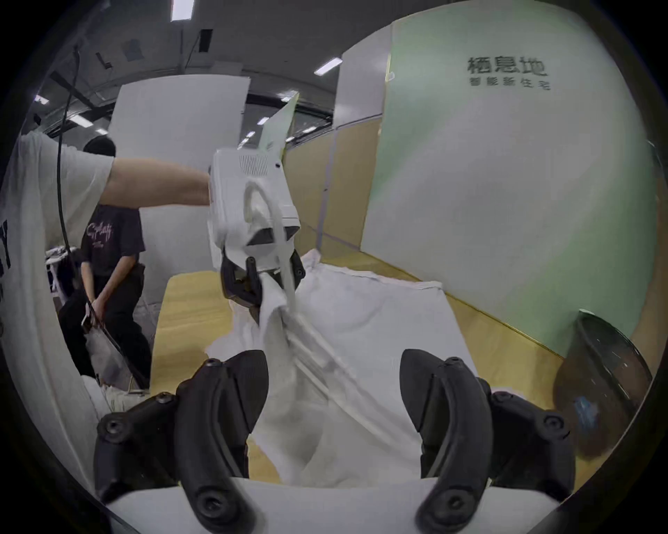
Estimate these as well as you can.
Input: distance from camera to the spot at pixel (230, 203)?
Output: 165 mm
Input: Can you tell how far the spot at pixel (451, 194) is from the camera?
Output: 545 mm
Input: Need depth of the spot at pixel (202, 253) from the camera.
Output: 1444 mm
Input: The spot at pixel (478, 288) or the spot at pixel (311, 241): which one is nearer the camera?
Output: the spot at pixel (478, 288)
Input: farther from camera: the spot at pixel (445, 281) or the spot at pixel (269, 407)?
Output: the spot at pixel (445, 281)
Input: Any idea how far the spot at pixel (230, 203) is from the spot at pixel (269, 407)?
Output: 253 mm
